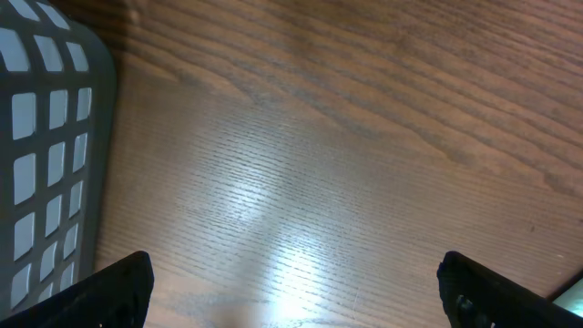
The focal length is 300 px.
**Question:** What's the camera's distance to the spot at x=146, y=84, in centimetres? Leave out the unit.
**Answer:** 23.6

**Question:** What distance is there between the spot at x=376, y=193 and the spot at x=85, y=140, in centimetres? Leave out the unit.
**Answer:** 22.4

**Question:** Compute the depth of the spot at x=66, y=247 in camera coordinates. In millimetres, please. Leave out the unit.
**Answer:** 216

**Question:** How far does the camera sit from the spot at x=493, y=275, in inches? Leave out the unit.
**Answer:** 2.9

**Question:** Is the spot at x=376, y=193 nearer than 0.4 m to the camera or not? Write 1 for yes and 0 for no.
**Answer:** 1

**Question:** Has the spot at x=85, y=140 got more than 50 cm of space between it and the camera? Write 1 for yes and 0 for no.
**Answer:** 0

